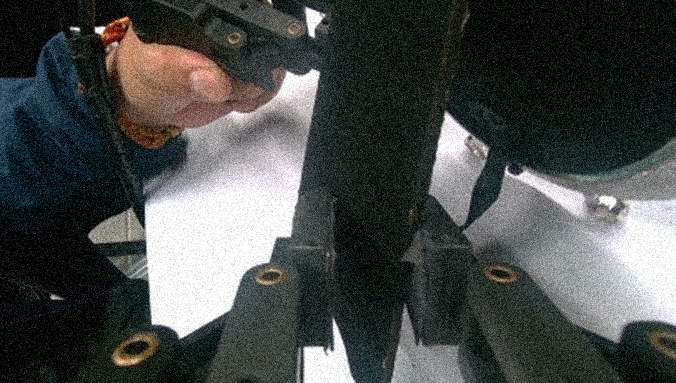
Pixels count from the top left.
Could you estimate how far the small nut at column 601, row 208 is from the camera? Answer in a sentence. Seen from the camera, the small nut at column 601, row 208 lies at a depth of 5.2 inches.
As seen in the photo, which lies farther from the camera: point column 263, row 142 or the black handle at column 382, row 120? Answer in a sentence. Checking point column 263, row 142 against the black handle at column 382, row 120, the farther from the camera turns out to be point column 263, row 142.
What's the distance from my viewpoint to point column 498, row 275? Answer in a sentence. From the viewpoint of this photo, point column 498, row 275 is 2.5 inches away.
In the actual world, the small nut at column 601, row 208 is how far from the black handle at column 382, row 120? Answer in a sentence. Going straight from the small nut at column 601, row 208 to the black handle at column 382, row 120 covers 4.1 inches.
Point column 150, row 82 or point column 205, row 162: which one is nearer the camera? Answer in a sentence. Between point column 205, row 162 and point column 150, row 82, the nearer to the camera turns out to be point column 150, row 82.
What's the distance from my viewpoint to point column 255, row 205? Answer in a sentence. The scene depth at point column 255, row 205 is 8.6 inches.
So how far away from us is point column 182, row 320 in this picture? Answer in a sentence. The picture puts point column 182, row 320 at a depth of 7.4 inches.
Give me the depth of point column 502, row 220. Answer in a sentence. In this image, the depth of point column 502, row 220 is roughly 5.8 inches.
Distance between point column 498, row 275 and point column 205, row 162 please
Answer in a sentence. A straight line from point column 498, row 275 to point column 205, row 162 would be 9.7 inches long.
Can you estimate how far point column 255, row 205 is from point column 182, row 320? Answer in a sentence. distance from point column 182, row 320 to point column 255, row 205 is roughly 2.9 inches
